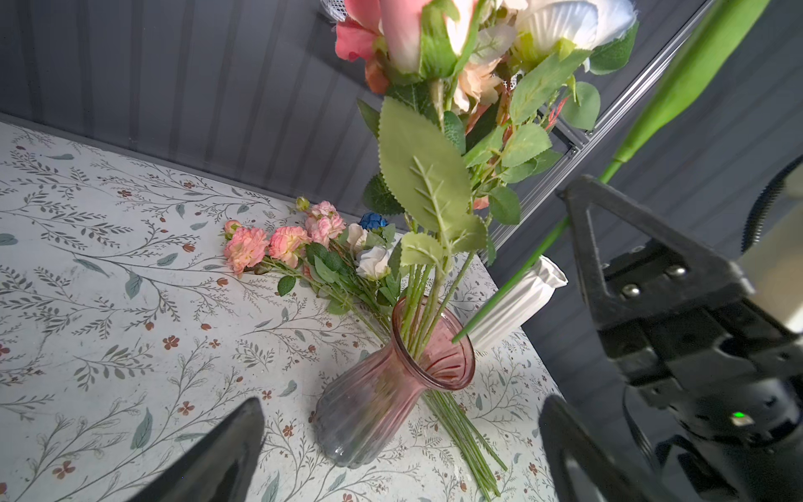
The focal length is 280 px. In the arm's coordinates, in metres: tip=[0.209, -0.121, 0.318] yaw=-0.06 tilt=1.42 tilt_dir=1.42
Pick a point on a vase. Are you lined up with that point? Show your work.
Vase: at (366, 403)
Where the gripper would land if it went straight down: below the image
Offset right in the image ≈ 0.073 m
Offset up in the image ≈ 0.106 m
Image right, in the arm's axes = (cos(yaw), sin(yaw)) = (cos(-0.06), sin(-0.06)) = (0.998, -0.060)
Image up, in the arm's axes = (-sin(yaw), cos(yaw)) = (0.060, 0.998)
Move = offset right · image right + offset up · image up = 0.073 · (0.998, -0.060) + 0.106 · (0.060, 0.998) = (0.079, 0.101) m
Goal = tip + move = (0.209, -0.121) + (0.079, 0.101) = (0.288, -0.020) m
Distance to move = √(0.079² + 0.101²) = 0.128 m
Lined up (within 0.02 m)? 0.128 ≥ 0.02, so no
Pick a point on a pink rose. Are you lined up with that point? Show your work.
Pink rose: at (244, 252)
Where the gripper would land if it went straight down: below the image
Offset right in the image ≈ -0.122 m
Offset up in the image ≈ 0.296 m
Image right, in the arm's axes = (cos(yaw), sin(yaw)) = (cos(-0.06), sin(-0.06)) = (0.998, -0.060)
Image up, in the arm's axes = (-sin(yaw), cos(yaw)) = (0.060, 0.998)
Move = offset right · image right + offset up · image up = -0.122 · (0.998, -0.060) + 0.296 · (0.060, 0.998) = (-0.104, 0.303) m
Goal = tip + move = (0.209, -0.121) + (-0.104, 0.303) = (0.105, 0.182) m
Distance to move = √((-0.104)² + 0.303²) = 0.320 m
Lined up (within 0.02 m)? 0.320 ≥ 0.02, so no
